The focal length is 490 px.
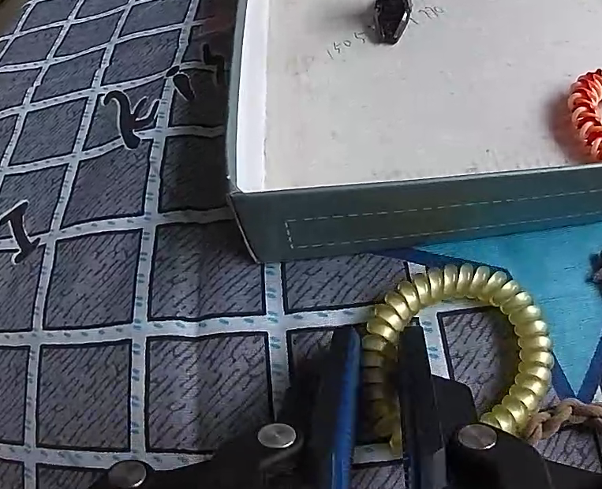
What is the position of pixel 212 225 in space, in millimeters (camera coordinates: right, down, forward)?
(-29, -6, 158)

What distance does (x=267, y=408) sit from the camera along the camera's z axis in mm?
126

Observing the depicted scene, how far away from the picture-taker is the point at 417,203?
12.2 centimetres

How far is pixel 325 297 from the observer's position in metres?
0.141

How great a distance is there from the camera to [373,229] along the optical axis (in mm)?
133

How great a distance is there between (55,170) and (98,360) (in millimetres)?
89

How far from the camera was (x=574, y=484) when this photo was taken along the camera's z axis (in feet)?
0.205

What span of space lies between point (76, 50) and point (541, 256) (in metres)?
0.247

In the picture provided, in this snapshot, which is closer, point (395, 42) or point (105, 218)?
point (105, 218)

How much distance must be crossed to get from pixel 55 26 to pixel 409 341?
27.3cm

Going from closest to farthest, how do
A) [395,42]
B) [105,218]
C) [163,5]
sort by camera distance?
[105,218] < [395,42] < [163,5]

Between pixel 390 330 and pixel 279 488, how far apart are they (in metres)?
0.065

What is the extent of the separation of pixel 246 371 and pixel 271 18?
6.43 inches

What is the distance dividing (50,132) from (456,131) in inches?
6.93

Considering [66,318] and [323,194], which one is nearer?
[323,194]

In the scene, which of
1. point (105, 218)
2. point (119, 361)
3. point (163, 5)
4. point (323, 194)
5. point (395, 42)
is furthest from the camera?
point (163, 5)

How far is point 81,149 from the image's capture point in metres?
0.190

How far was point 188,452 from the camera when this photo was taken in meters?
0.122

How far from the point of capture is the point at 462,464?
0.235 feet

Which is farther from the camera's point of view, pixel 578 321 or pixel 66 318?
pixel 66 318

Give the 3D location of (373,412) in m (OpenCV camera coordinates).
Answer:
(0.018, 0.043, 0.119)

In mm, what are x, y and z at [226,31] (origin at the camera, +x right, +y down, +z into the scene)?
(-38, -100, 214)

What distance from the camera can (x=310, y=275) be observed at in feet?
0.475
